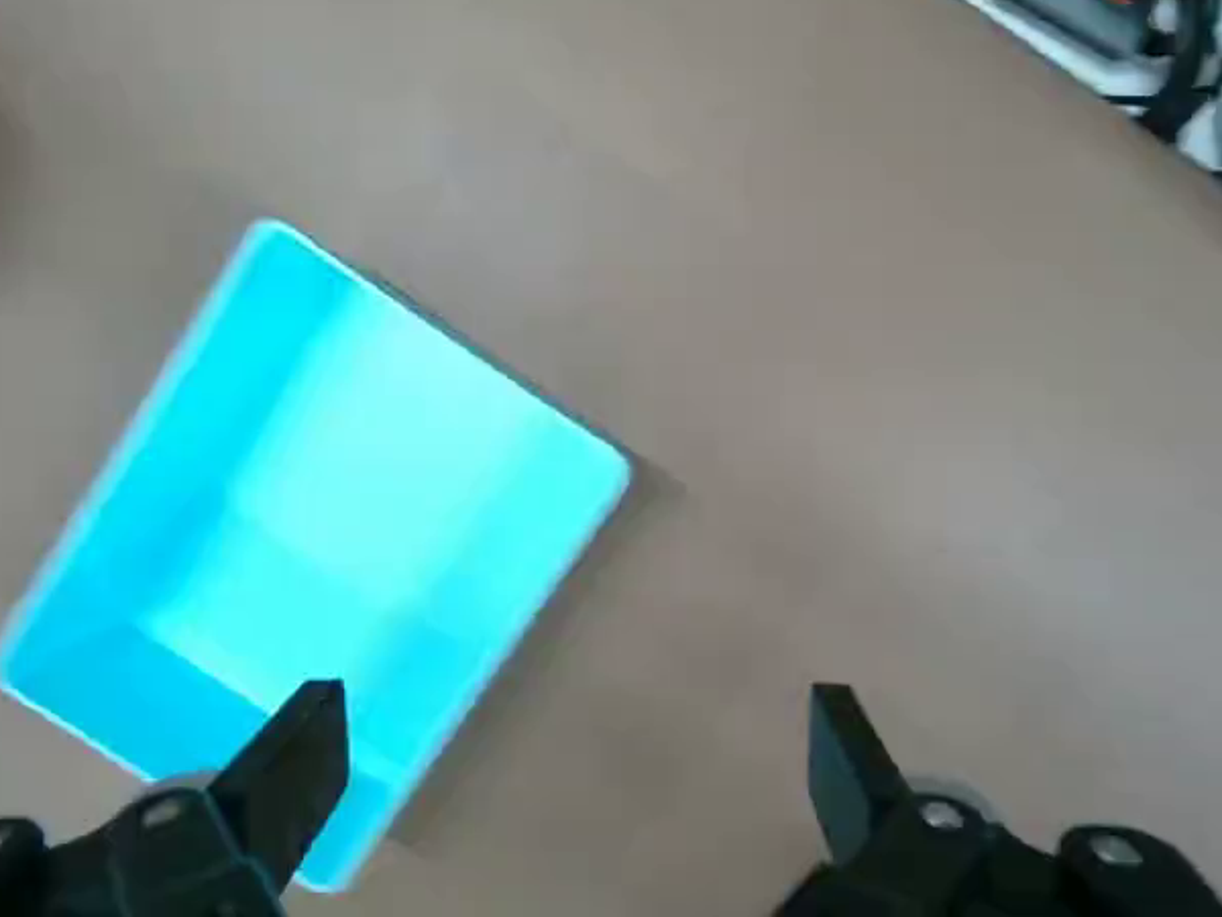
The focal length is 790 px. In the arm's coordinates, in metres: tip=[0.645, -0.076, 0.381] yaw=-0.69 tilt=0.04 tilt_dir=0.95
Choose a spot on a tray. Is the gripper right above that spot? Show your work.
Tray: at (316, 549)
Going straight down, the gripper lands at: (623, 465)
Gap right in the picture: about -0.214 m
Gap up in the picture: about -0.058 m
Picture right, in the arm's axes = (cos(yaw), sin(yaw)) = (cos(-0.69), sin(-0.69)) = (0.771, -0.637)
Picture up, in the arm's axes = (-sin(yaw), cos(yaw)) = (0.637, 0.771)
Move = gap right * picture right + gap up * picture up = -0.214 * (0.771, -0.637) + (-0.058) * (0.637, 0.771) = (-0.202, 0.092) m
Goal = tip + move = (0.645, -0.076) + (-0.202, 0.092) = (0.443, 0.016) m
Length of the move = sqrt((-0.202)^2 + 0.092^2) = 0.222 m
Lined up (within 0.02 m)? 0.222 >= 0.02, so no
